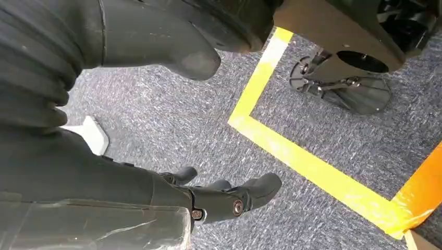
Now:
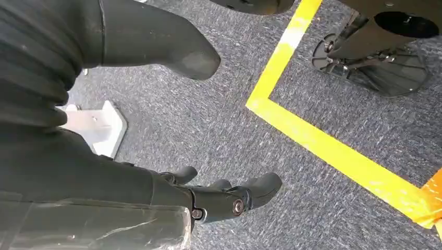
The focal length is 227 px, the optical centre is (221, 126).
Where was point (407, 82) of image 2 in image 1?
[374, 102]
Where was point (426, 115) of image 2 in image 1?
[391, 132]
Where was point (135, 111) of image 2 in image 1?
[118, 127]
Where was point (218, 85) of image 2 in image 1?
[201, 102]
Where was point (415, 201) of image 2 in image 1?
[386, 213]
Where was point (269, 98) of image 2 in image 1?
[250, 115]
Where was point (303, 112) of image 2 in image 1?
[282, 129]
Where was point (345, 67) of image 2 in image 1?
[319, 88]
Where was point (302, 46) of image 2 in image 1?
[280, 66]
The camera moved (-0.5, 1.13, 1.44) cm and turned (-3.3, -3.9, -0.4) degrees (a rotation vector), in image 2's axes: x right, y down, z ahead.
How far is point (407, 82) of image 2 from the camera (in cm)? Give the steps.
Match in image 1: (374, 102)
Lens distortion: small
Without the rotation = (374, 102) rotated by (3.3, 3.9, 0.4) degrees = (399, 88)
Shift in x = 399 - 407 = -8 px, too small to triangulate
Depth ~ 45.8 cm
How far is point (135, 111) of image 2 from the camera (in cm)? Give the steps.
Match in image 1: (118, 127)
Lens distortion: small
Without the rotation = (118, 127) rotated by (3.3, 3.9, 0.4) degrees = (136, 113)
Shift in y = 113 - 111 = 2 px, too small to triangulate
Depth ~ 112.1 cm
